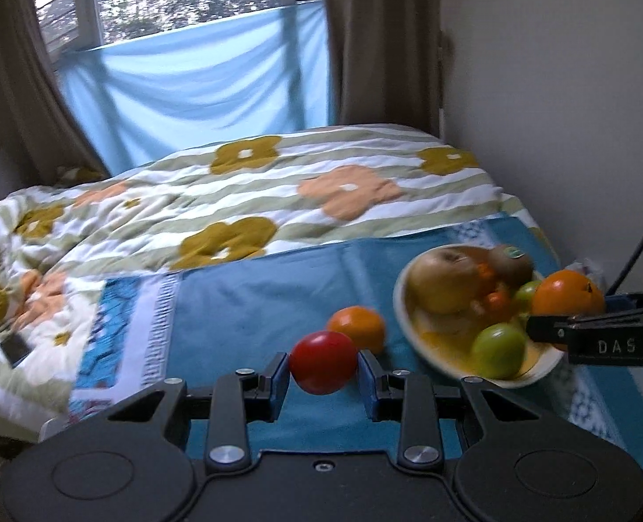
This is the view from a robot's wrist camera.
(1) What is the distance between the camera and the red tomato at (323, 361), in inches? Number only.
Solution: 5.5
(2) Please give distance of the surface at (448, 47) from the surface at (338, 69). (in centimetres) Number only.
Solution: 53.3
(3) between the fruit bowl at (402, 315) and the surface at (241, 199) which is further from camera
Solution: surface at (241, 199)
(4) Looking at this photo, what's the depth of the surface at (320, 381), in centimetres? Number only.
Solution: 14.0
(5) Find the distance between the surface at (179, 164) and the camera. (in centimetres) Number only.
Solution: 120.6
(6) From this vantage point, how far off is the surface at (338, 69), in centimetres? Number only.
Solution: 137.7
